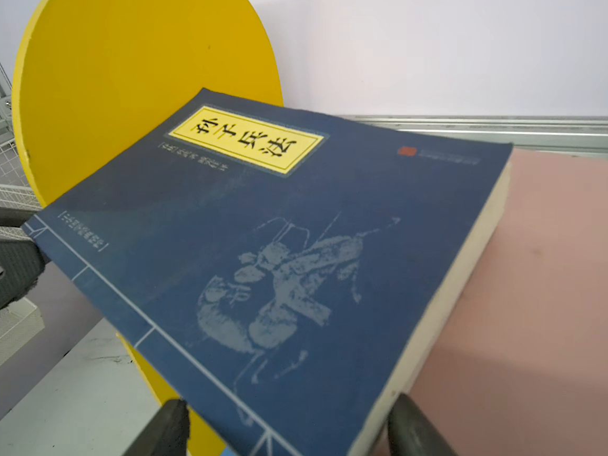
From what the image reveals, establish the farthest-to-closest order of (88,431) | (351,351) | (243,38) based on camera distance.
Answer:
(88,431) > (243,38) > (351,351)

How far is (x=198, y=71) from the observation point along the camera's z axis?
0.768 ft

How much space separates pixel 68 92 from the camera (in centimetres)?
17.4

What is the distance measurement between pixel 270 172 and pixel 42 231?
10.4 cm

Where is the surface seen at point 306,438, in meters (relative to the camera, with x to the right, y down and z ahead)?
(0.000, 0.044, 0.081)

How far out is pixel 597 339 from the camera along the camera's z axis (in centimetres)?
12.3

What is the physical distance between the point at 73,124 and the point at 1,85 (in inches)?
21.64

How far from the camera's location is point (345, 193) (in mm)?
137

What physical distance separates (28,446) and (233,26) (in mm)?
666

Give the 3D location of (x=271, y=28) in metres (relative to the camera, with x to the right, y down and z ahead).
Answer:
(-0.031, -0.174, 0.319)

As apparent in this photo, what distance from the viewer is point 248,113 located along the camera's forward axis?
0.626 ft

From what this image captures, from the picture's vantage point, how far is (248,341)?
99mm

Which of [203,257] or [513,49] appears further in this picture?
[513,49]

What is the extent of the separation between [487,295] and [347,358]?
7.7 centimetres

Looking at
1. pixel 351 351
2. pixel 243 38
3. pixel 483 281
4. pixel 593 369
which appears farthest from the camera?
pixel 243 38

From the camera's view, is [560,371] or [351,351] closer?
[351,351]

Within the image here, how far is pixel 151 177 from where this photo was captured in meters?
0.17

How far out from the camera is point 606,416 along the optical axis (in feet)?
0.35

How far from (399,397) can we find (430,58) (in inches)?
10.52

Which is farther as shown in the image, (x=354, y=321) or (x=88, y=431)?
(x=88, y=431)

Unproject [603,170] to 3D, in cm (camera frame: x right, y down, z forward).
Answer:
(15.5, -2.9, 19.4)

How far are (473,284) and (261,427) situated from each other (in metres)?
0.10

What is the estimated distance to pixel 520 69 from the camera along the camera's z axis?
0.27 meters
